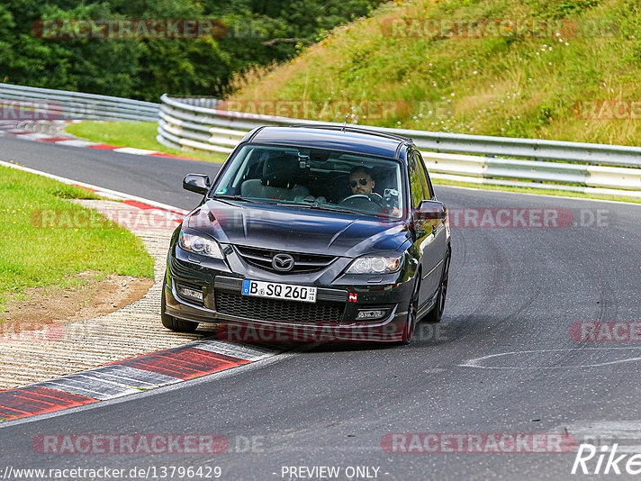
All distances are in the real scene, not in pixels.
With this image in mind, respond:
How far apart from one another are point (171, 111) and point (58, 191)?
23437 mm

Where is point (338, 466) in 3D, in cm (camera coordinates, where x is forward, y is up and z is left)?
(1095, -118, -10)

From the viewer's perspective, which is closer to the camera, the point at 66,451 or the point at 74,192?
the point at 66,451

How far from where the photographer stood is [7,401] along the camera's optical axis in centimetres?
1356

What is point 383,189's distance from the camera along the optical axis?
18513 mm

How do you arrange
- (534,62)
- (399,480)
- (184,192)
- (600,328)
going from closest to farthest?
(399,480) < (600,328) < (184,192) < (534,62)

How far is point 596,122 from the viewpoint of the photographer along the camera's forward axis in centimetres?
5069

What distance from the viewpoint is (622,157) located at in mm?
41128

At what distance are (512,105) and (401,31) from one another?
43.0 ft

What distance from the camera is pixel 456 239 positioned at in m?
30.1

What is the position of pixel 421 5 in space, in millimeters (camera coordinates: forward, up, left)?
(69485, 7802, -3370)

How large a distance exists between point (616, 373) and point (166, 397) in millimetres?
3547

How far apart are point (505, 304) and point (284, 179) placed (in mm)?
3630

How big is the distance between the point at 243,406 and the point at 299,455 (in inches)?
82.7

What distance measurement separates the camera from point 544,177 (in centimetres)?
4276

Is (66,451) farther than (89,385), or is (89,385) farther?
(89,385)

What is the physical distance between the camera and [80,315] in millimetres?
18979

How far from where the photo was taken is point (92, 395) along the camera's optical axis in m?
13.9

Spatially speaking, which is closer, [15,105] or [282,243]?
[282,243]

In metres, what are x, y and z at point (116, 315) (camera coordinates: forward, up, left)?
(18.92, -0.68, 1.85)

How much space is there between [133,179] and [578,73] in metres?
20.5

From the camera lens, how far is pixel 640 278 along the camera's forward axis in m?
23.9

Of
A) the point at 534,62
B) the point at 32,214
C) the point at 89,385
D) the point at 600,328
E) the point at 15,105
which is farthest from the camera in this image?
the point at 15,105
